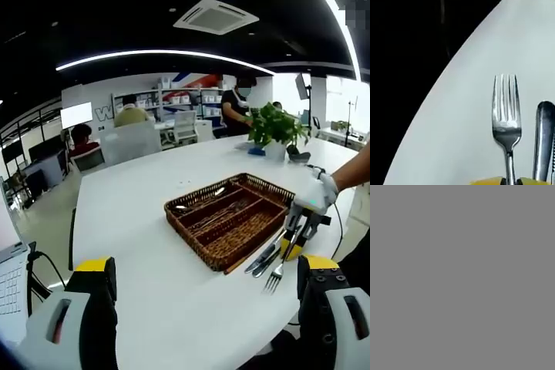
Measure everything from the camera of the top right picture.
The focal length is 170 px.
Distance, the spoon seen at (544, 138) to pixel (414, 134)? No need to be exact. Around 12 cm
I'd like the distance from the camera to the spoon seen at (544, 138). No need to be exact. Around 13 cm
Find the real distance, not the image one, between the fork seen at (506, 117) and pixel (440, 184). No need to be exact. Around 9 cm
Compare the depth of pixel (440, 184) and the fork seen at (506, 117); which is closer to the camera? Pixel (440, 184)
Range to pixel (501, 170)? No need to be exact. Around 12 cm
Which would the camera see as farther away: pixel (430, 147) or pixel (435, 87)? Pixel (435, 87)
